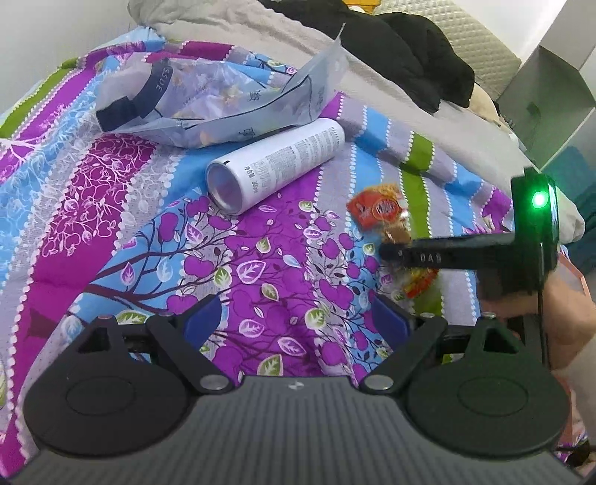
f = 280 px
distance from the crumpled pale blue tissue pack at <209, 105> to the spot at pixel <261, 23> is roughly 30.6 cm
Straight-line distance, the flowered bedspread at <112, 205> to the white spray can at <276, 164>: 16.3 cm.
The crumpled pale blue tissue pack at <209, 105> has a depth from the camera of 30.3 cm.
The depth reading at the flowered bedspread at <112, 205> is 20.7 cm.
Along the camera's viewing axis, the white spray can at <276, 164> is 27.1 cm out.
